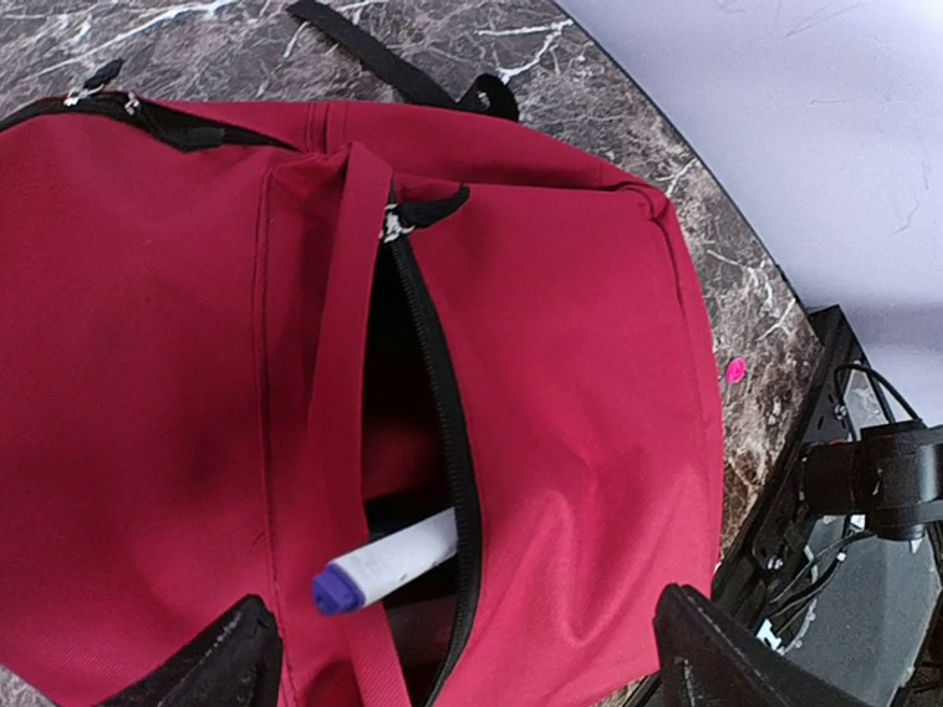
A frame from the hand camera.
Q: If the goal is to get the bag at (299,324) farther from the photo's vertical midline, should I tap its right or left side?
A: right
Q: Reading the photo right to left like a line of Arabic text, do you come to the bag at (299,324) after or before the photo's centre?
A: after
